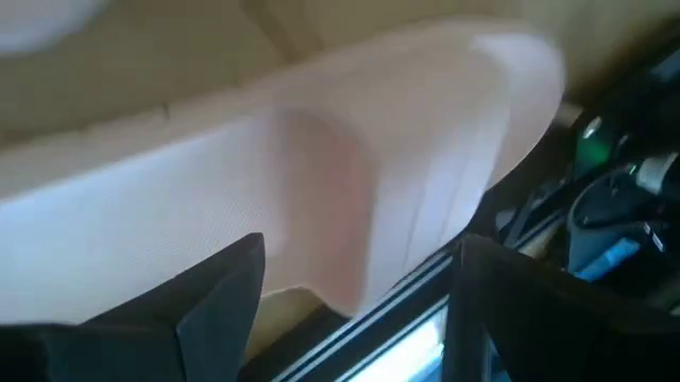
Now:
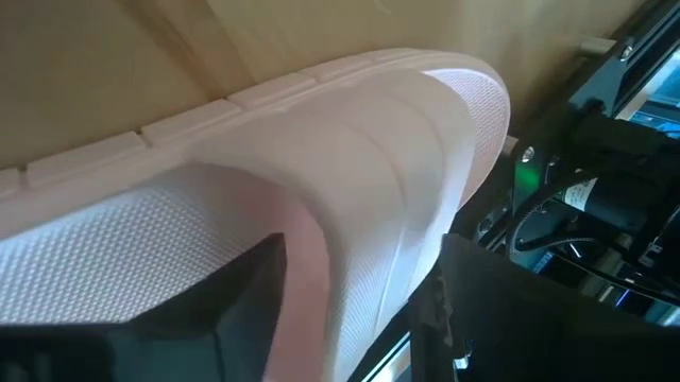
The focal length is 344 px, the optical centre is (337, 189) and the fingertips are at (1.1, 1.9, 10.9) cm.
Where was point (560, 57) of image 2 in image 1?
[648, 26]
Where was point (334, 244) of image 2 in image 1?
[374, 175]
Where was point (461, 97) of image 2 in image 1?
[510, 69]
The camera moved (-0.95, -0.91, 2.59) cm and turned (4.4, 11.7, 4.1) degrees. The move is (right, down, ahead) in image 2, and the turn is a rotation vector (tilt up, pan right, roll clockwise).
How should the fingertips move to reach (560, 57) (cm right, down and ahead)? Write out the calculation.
In image 1: (648, 26)
Lens distortion: small
Without the rotation = (648, 26) rotated by (-4.4, -11.7, -4.1) degrees = (523, 61)
Parallax in x = 523 - 560 = -37 px
Pixels from centre = 523 - 337 = 186 px
Depth = (focal length * move right - pixels from centre * move ahead) / parallax = (344 * (-0.95) - 186 * 2.59) / (-37) = (-326.8 - 481.74) / (-37) = -808.54 / (-37) = 21.9 cm
Right of the camera ~ 14.4 cm
Down from the camera ~ -8.5 cm
Offset = (right, down, depth) - fingertips = (14.4, -8.5, 21.9) - (1.1, 1.9, 10.9) = (13.3, -10.4, 11.0) cm
Would the fingertips close on that exact spot? no
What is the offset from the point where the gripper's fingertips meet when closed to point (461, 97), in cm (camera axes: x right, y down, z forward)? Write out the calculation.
In image 1: (510, 69)
Lens distortion: small
Without the rotation = (510, 69) rotated by (-4.4, -11.7, -4.1) degrees = (419, 97)
Parallax in x = 419 - 461 = -42 px
Pixels from centre = 419 - 337 = 82 px
Depth = (focal length * move right - pixels from centre * move ahead) / parallax = (344 * (-0.95) - 82 * 2.59) / (-42) = (-326.8 - 212.38) / (-42) = -539.18 / (-42) = 12.8 cm
Right of the camera = (x - centre x) * depth / focal length = (461 - 337) * 12.8 / 344 = 4.6 cm
Down from the camera = (y - centre y) * depth / focal length = (97 - 189) * 12.8 / 344 = -3.4 cm
Offset = (right, down, depth) - fingertips = (4.6, -3.4, 12.8) - (1.1, 1.9, 10.9) = (3.5, -5.3, 1.9) cm
Would the fingertips close on that exact spot? no
